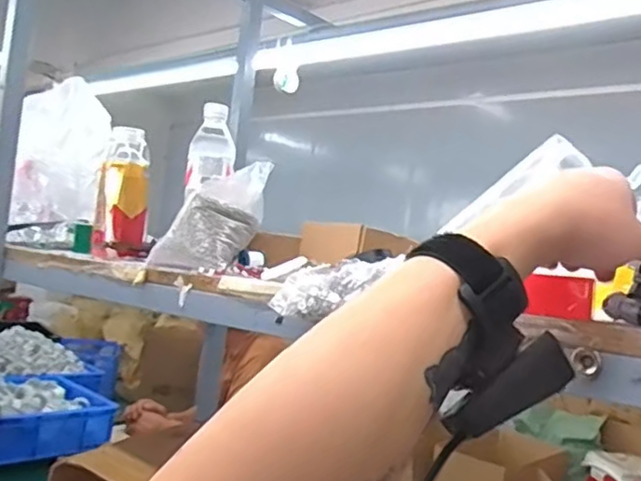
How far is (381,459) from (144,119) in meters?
1.467

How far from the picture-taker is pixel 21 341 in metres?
2.045

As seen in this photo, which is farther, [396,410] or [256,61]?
[256,61]

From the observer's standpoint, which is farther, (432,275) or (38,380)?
(38,380)

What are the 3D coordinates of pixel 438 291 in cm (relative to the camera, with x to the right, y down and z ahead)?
(5.5, 2.4, 29.9)

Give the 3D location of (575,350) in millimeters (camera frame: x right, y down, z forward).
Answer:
(162, 70, 400)

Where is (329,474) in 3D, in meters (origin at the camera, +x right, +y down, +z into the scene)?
(0.004, 0.092, 0.253)

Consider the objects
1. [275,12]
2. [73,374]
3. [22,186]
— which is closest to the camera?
[22,186]

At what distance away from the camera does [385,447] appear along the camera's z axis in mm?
267

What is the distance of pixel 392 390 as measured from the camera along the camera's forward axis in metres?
0.269

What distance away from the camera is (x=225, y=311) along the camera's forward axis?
0.719 metres

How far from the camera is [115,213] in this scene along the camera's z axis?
3.025 ft

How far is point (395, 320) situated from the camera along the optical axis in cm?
28.5

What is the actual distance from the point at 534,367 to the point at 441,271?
0.246 feet

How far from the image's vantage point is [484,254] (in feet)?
1.034

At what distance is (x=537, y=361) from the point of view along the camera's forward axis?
32.6 centimetres

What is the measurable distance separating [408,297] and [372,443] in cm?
6.7

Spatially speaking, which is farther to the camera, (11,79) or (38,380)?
(38,380)

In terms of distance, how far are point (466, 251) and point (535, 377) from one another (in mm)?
75

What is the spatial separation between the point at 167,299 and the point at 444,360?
474 millimetres

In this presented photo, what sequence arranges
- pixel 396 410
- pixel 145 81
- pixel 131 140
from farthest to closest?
pixel 145 81 → pixel 131 140 → pixel 396 410

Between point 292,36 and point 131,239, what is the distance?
70.9 cm

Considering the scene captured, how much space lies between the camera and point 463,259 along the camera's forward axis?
1.032ft
